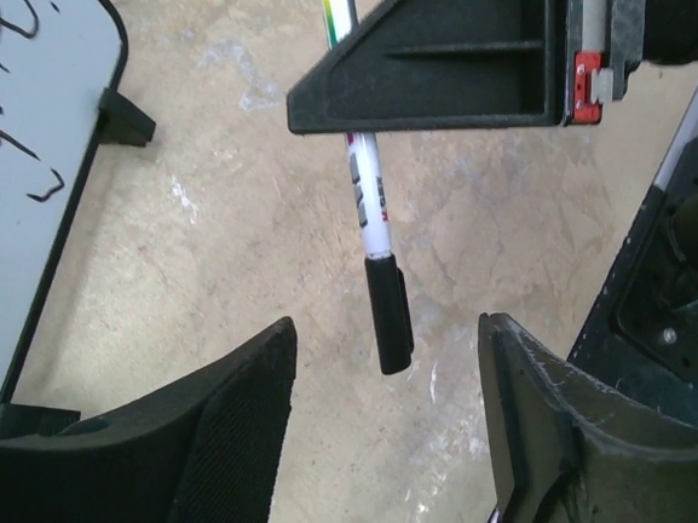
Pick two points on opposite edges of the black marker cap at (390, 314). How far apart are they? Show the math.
True size ≈ 3.9 cm
Edges: (382, 259), (399, 371)
Size in pixels = √((399 - 382)² + (371 - 259)²) = 113 px
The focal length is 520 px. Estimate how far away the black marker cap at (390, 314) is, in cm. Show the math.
Depth = focal length × true size / size in pixels = 520 × 3.9 / 113 = 17.9 cm
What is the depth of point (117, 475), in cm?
6.0
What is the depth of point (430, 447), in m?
0.27
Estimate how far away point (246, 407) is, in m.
0.10
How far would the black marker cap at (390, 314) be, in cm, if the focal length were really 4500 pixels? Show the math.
Depth = focal length × true size / size in pixels = 4500 × 3.9 / 113 = 155.3 cm
